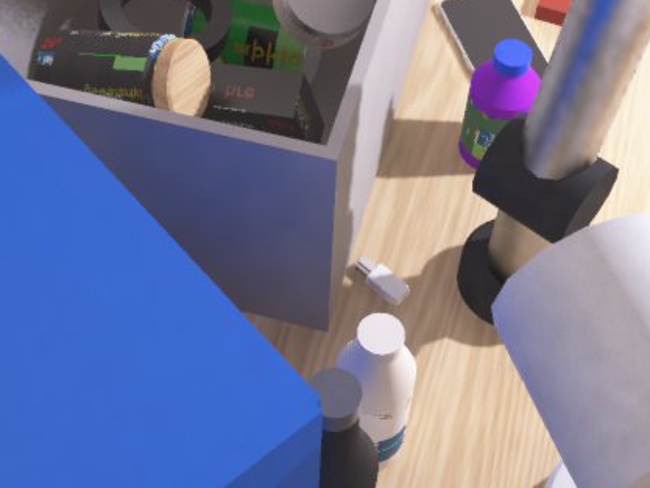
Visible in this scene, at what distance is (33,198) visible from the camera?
537mm

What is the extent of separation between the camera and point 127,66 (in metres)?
0.774

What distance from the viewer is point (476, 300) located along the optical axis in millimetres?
887

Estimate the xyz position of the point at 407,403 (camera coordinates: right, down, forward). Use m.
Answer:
(0.055, 0.107, 0.760)

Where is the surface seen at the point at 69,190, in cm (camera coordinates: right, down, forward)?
(-12.5, -2.6, 54.0)

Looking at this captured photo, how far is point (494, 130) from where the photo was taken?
3.083 feet

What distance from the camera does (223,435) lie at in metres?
0.471

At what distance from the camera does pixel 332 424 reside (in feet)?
1.989

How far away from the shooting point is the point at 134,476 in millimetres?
460

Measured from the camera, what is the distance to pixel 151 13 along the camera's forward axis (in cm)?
108.5

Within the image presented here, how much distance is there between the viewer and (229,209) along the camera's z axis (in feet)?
2.587
